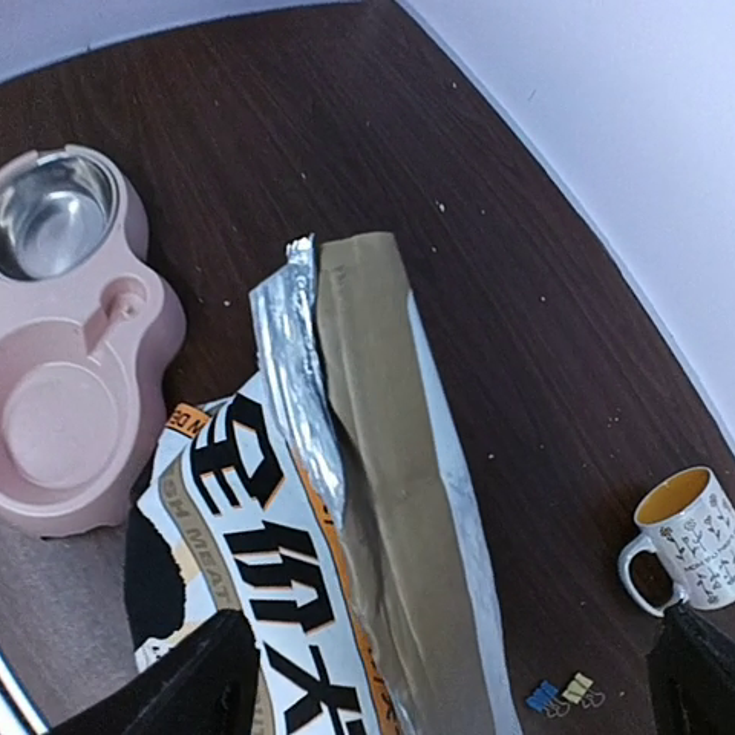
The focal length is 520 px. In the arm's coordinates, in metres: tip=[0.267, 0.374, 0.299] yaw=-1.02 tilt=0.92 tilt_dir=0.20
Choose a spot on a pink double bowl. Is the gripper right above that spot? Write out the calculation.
Pink double bowl: at (78, 329)
Where the gripper would land: (400, 630)
Error right in the picture: about -0.168 m
Error up in the picture: about 0.155 m
Picture right, in the arm's axes = (cos(yaw), sin(yaw)) = (cos(-1.02), sin(-1.02)) = (0.523, -0.852)
Picture up, in the arm's axes = (-sin(yaw), cos(yaw)) = (0.852, 0.523)
Move = error right * picture right + error up * picture up = -0.168 * (0.523, -0.852) + 0.155 * (0.852, 0.523) = (0.044, 0.224) m
New position = tip + move = (0.267, 0.374) + (0.044, 0.224) = (0.311, 0.598) m
Distance to move = sqrt(0.044^2 + 0.224^2) = 0.228 m
Lined up (within 0.02 m)? 0.228 >= 0.02, so no
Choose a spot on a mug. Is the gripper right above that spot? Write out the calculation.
Mug: at (688, 521)
Where the gripper would land: (400, 630)
Error right in the picture: about 0.317 m
Error up in the picture: about 0.053 m
Picture right, in the arm's axes = (cos(yaw), sin(yaw)) = (cos(-1.02), sin(-1.02)) = (0.523, -0.852)
Picture up, in the arm's axes = (-sin(yaw), cos(yaw)) = (0.852, 0.523)
Move = error right * picture right + error up * picture up = 0.317 * (0.523, -0.852) + 0.053 * (0.852, 0.523) = (0.211, -0.242) m
New position = tip + move = (0.267, 0.374) + (0.211, -0.242) = (0.478, 0.132) m
Distance to move = sqrt(0.211^2 + (-0.242)^2) = 0.321 m
Lined up (within 0.02 m)? 0.321 >= 0.02, so no
